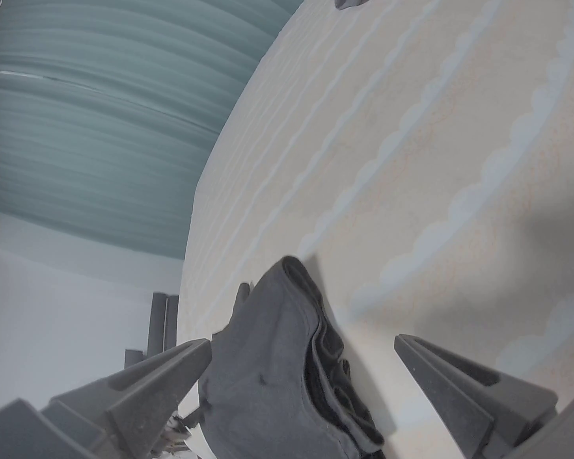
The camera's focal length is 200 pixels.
1. Which object, the spot at pixel (259, 220) or the spot at pixel (235, 78), has more distance to the camera?
My answer is the spot at pixel (235, 78).
2. Tell which is farther away: the spot at pixel (438, 273) or the spot at pixel (306, 189).
the spot at pixel (306, 189)
3. Estimate the distance between the camera and the spot at pixel (129, 116). Give it in metres.
I'd say 1.178 m.
